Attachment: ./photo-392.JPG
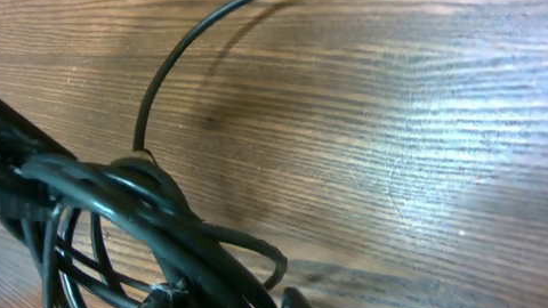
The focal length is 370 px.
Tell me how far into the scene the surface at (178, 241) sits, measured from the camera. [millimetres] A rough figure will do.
84 mm
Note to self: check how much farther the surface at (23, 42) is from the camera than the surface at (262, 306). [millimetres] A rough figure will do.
238 mm
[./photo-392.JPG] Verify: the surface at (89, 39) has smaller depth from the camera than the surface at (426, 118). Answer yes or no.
No
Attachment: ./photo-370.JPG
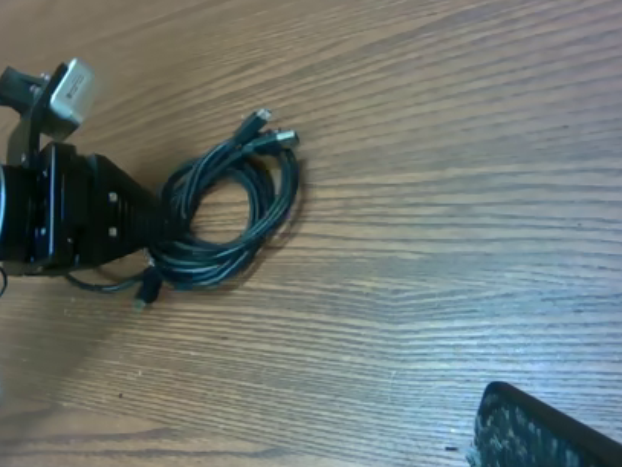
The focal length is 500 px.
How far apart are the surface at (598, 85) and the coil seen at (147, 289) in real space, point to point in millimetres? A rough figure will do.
300 mm
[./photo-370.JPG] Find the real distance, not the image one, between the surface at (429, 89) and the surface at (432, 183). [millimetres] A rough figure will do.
68 mm
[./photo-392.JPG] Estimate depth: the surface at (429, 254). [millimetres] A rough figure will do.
157 mm
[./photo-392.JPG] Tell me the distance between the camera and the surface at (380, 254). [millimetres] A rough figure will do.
166 mm
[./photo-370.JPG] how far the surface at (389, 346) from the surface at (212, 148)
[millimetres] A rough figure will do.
204 mm
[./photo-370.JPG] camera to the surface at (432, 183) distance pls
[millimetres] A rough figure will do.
303 mm
